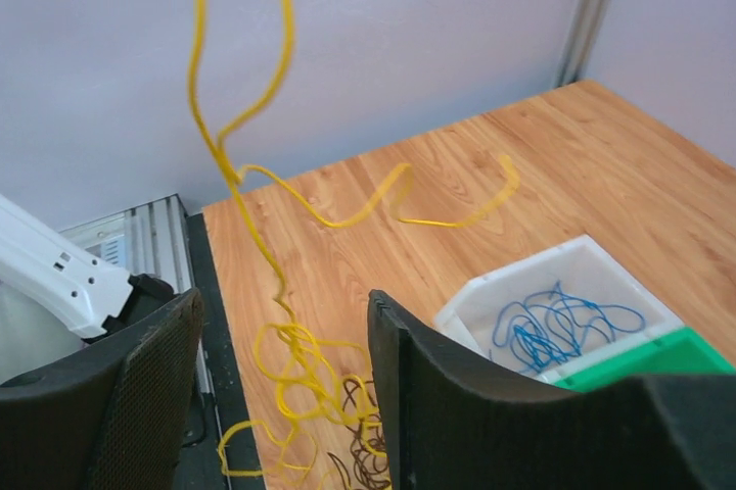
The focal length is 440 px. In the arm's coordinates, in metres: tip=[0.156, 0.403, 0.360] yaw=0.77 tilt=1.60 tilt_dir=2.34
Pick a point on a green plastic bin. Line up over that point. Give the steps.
Green plastic bin: at (679, 352)
Spot straight below the gripper: below the image
Offset right in the image ≈ 0.301 m
Offset up in the image ≈ 0.101 m
Image right, in the arm's axes = (cos(yaw), sin(yaw)) = (cos(0.77), sin(0.77)) = (0.718, 0.696)
Image up, in the arm's axes = (-sin(yaw), cos(yaw)) = (-0.696, 0.718)
Move = offset right × image right + offset up × image up = 0.301 × (0.718, 0.696) + 0.101 × (-0.696, 0.718) = (0.146, 0.282) m
New position = tip + move = (0.156, 0.403) + (0.146, 0.282) = (0.302, 0.685) m
Length of the move = √(0.146² + 0.282²) = 0.318 m
Lined up before moving (within 0.02 m)? 0.318 ≥ 0.02, so no
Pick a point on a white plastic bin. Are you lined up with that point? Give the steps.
White plastic bin: at (577, 265)
Spot straight below the gripper: below the image
Offset right in the image ≈ 0.263 m
Offset up in the image ≈ 0.212 m
Image right, in the arm's axes = (cos(yaw), sin(yaw)) = (cos(0.77), sin(0.77)) = (0.718, 0.696)
Image up, in the arm's axes = (-sin(yaw), cos(yaw)) = (-0.696, 0.718)
Move = offset right × image right + offset up × image up = 0.263 × (0.718, 0.696) + 0.212 × (-0.696, 0.718) = (0.041, 0.335) m
New position = tip + move = (0.156, 0.403) + (0.041, 0.335) = (0.197, 0.738) m
Length of the move = √(0.041² + 0.335²) = 0.337 m
Lined up (within 0.02 m)? 0.337 ≥ 0.02, so no
